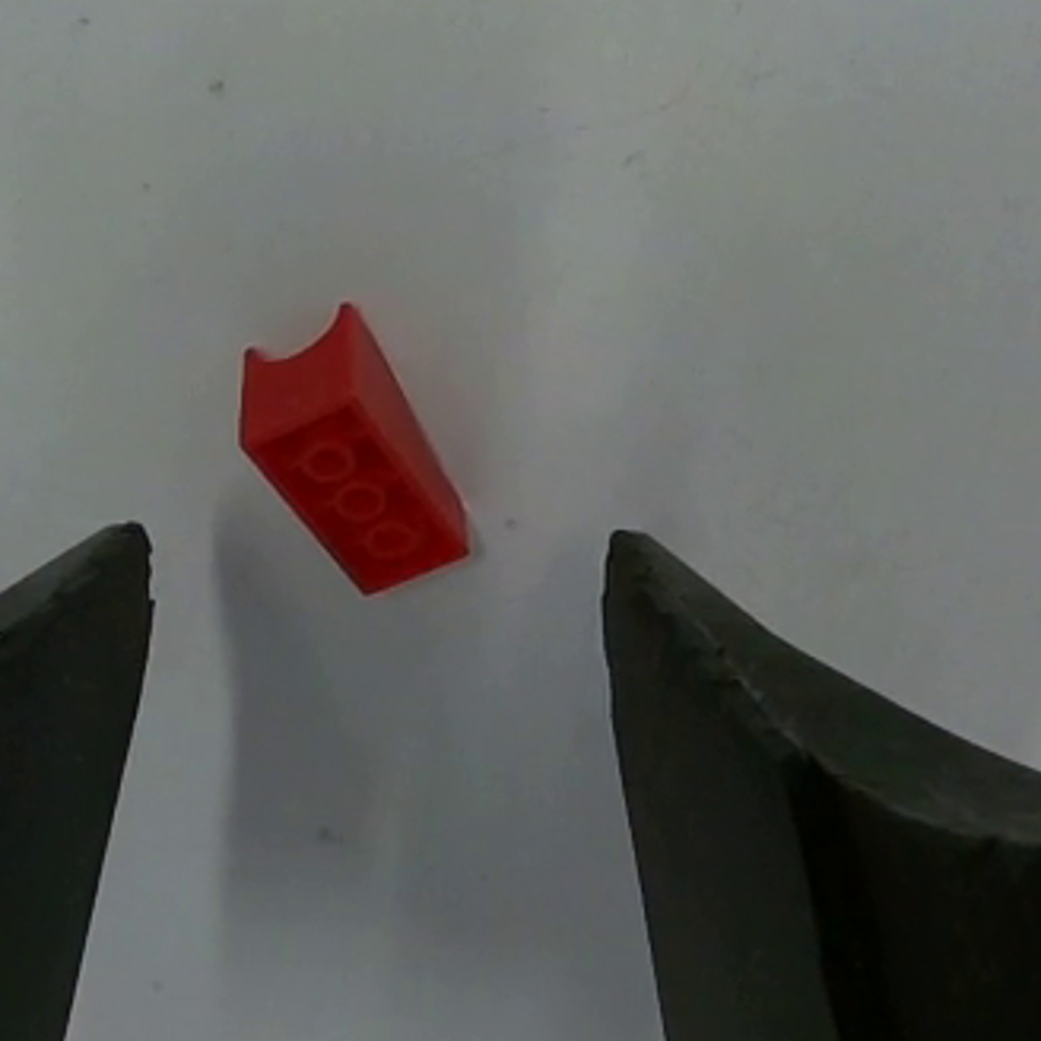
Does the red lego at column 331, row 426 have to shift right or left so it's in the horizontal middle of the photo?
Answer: right
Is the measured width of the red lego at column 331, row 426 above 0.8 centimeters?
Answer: yes
